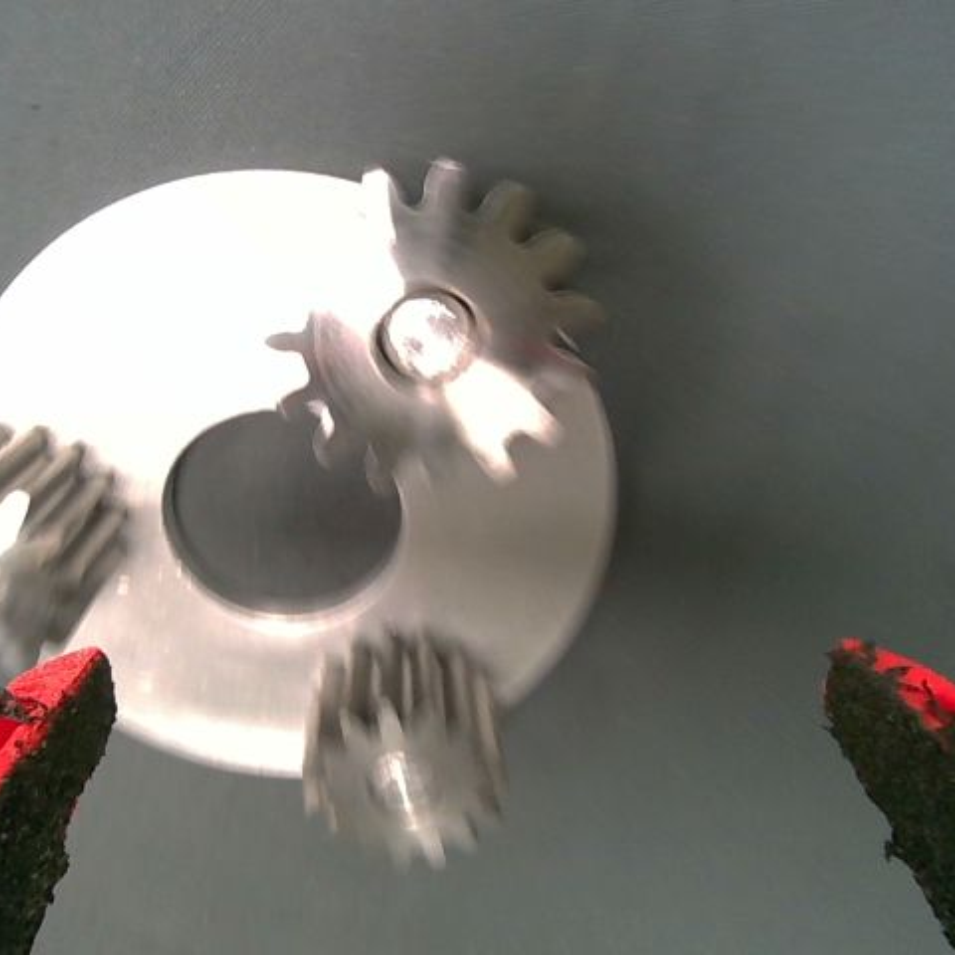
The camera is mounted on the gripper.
I'd like to know the width of the small silver fine-toothed steel gear near (404, 761). Report lengths in inches. Answer: 1.6 inches
What depth would a depth sensor at the camera report for the small silver fine-toothed steel gear near (404, 761)? Report lengths in inches. Answer: 5.8 inches
